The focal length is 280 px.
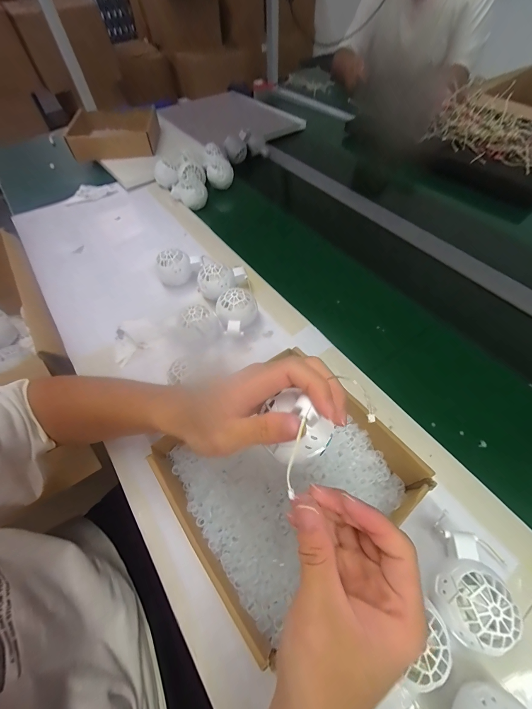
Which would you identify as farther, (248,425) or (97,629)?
(97,629)

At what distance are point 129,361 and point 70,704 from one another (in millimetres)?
353

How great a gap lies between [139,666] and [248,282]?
528 mm

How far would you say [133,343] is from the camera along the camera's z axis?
43.5 cm

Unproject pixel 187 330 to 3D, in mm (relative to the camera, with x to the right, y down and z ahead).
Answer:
(-114, -35, 405)

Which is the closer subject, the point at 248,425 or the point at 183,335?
the point at 248,425

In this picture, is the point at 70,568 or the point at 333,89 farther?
the point at 333,89

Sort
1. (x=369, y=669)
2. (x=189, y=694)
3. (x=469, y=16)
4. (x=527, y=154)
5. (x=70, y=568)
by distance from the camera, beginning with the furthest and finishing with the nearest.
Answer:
(x=469, y=16)
(x=527, y=154)
(x=189, y=694)
(x=70, y=568)
(x=369, y=669)

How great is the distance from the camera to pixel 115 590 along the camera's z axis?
340 mm

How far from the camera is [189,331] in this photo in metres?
0.41

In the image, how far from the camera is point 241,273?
0.47m

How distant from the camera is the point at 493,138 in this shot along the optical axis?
0.70 meters

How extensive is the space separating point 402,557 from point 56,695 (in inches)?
12.92

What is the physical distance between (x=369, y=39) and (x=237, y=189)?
0.94 m

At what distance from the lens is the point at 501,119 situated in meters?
0.74

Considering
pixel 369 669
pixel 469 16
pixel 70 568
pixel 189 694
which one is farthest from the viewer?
pixel 469 16

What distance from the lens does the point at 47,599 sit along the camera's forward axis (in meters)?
0.27

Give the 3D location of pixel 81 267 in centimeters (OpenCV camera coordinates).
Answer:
(-48.6, -22.8, 73.3)

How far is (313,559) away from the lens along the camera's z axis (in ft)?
0.54

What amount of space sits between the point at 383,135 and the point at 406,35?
24.58 inches

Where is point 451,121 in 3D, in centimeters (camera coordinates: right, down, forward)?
(48.7, -61.1, 73.0)

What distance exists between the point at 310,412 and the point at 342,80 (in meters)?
1.35

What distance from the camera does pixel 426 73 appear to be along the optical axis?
41.88 inches
